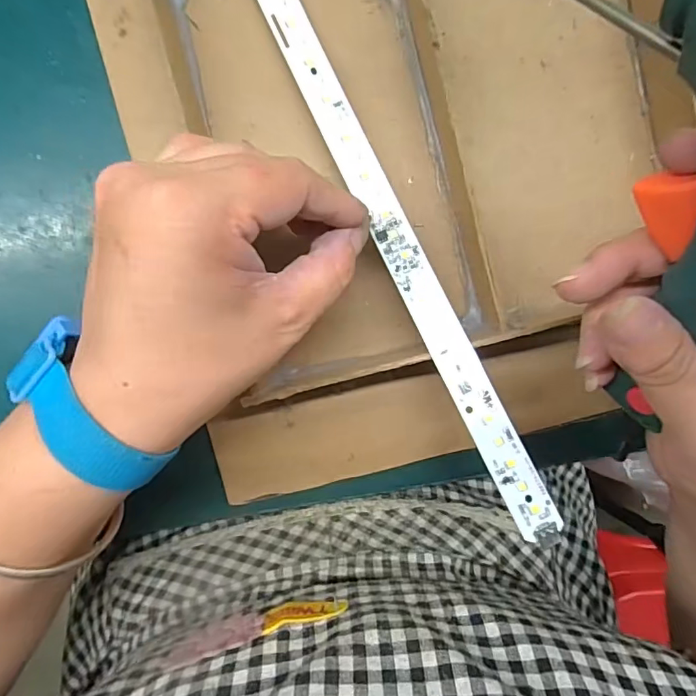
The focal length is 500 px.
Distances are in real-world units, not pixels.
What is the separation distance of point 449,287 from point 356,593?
5.90 inches

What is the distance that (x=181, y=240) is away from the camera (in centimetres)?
14.2

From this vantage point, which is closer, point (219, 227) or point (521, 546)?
point (219, 227)

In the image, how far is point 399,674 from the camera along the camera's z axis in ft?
0.575

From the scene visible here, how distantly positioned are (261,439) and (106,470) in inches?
3.72

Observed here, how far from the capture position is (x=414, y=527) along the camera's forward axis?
287 mm

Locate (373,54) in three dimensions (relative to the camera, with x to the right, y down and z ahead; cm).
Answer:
(1.3, -14.3, 24.3)

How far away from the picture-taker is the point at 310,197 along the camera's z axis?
0.564 feet

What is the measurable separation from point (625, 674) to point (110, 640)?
0.858ft

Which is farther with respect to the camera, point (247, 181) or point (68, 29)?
point (68, 29)

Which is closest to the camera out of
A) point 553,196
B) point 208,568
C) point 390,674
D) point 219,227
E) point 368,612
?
point 219,227

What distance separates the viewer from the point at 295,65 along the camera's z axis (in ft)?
0.766

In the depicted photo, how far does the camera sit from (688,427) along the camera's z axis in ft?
0.490

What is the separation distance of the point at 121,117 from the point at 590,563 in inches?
15.46

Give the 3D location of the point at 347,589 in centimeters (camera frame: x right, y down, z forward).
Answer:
(0.0, 11.0, 23.2)

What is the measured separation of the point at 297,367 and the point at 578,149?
0.173 m

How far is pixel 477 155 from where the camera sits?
0.245 m

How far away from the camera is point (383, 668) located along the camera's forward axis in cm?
17.8

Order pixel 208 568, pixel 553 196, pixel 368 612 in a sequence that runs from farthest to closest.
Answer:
pixel 208 568 → pixel 553 196 → pixel 368 612

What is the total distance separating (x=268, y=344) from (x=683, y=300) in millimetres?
132

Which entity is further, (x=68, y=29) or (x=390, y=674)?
(x=68, y=29)

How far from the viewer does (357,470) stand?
257mm

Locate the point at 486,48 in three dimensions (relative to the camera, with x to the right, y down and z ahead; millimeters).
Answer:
(68, -147, 243)
